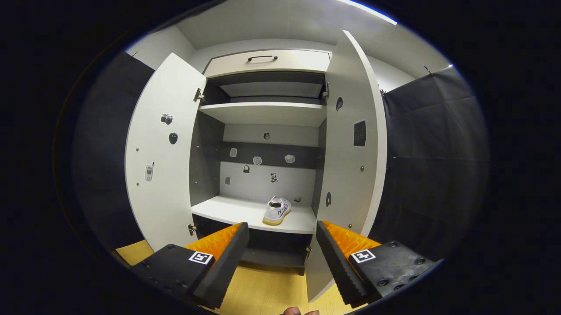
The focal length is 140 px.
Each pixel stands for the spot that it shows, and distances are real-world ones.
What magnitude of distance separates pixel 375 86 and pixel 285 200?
0.533m

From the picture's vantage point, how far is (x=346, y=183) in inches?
8.86

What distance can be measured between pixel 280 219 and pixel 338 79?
50.1cm

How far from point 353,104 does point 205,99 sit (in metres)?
0.518

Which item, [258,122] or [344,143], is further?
[258,122]

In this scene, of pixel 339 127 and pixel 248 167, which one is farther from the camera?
pixel 248 167

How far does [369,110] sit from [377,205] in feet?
0.467

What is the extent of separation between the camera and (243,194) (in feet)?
2.295

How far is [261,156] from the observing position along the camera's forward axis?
0.696 m

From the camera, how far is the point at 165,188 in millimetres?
310

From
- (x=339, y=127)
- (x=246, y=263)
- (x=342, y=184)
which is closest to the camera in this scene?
(x=342, y=184)

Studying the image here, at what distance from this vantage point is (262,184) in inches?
27.28

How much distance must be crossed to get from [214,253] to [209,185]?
0.602 metres

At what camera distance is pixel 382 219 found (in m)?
0.791

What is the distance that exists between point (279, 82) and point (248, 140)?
360mm

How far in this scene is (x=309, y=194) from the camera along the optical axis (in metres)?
0.669

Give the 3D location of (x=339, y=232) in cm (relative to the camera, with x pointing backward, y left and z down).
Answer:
(-10.7, -5.3, 7.5)

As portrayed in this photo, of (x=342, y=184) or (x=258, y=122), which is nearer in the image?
(x=342, y=184)

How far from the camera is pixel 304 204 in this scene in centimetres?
66.8

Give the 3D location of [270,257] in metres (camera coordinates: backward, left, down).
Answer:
(-0.430, 0.045, 0.436)

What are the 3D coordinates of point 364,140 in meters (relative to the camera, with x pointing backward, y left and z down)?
(-0.171, -0.116, -0.032)

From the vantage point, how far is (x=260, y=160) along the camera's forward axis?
2.284 feet

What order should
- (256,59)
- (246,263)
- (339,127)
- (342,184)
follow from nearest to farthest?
(342,184) < (339,127) < (256,59) < (246,263)
